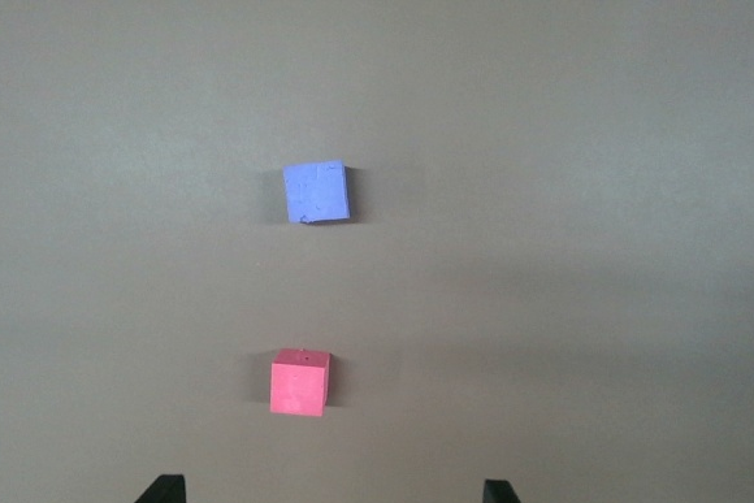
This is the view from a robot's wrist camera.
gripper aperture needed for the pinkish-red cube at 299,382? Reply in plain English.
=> Looks like 0.066 metres.
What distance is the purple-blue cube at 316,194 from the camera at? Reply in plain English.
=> Somewhere near 0.524 metres.
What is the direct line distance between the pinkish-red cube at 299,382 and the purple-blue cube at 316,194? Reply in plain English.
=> About 0.207 metres apart.
